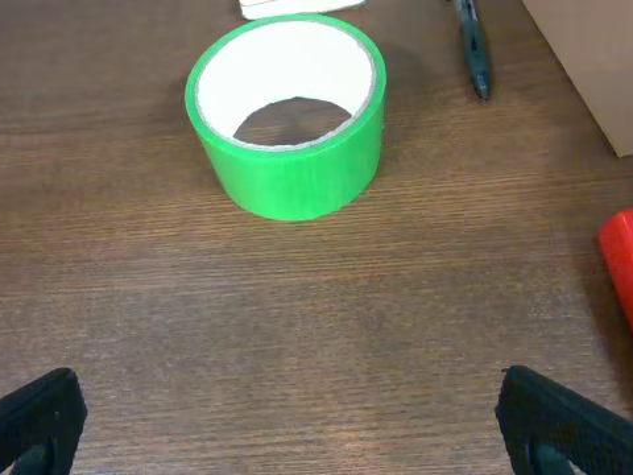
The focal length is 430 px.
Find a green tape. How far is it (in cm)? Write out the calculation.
Position in the image: (297, 182)
Edge pixels: (190, 117), (381, 117)
Size in pixels = 381 - 190 = 191 px
Real size: about 8.1 cm
Distance from the camera = focal length * real size / size in pixels = 430 * 8.1 / 191 = 18.2 cm
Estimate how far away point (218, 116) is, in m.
0.207
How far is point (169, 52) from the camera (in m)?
0.281
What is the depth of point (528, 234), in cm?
19.4
